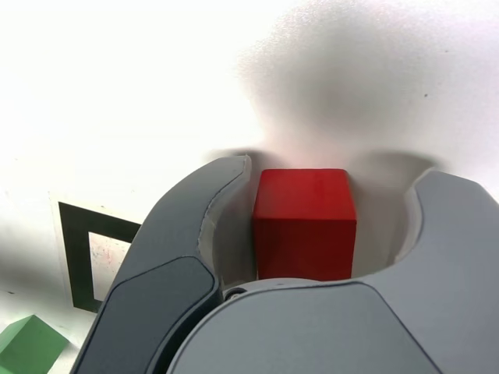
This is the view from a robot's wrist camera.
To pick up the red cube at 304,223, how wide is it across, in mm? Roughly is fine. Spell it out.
thirty-eight millimetres
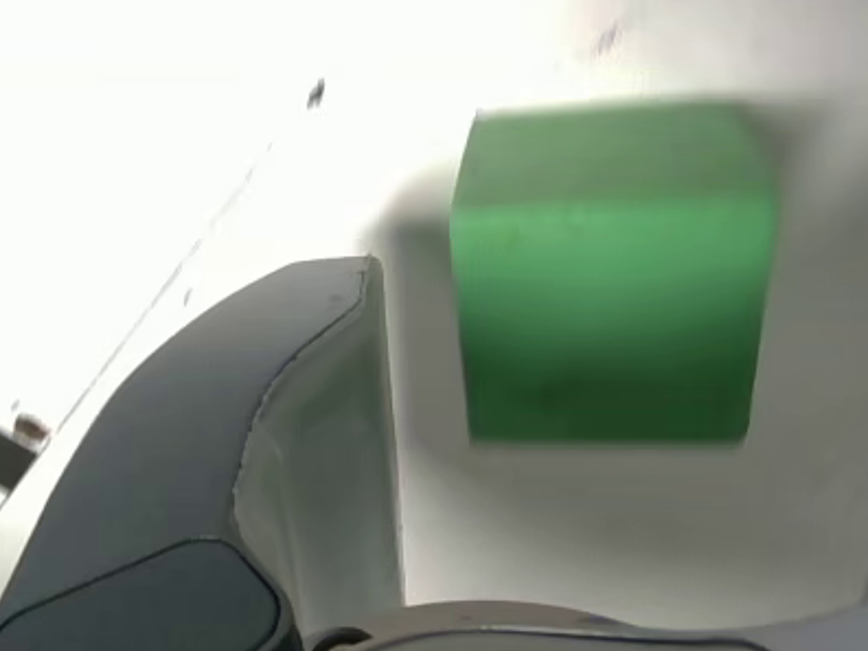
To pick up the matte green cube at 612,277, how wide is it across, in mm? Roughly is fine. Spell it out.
forty millimetres
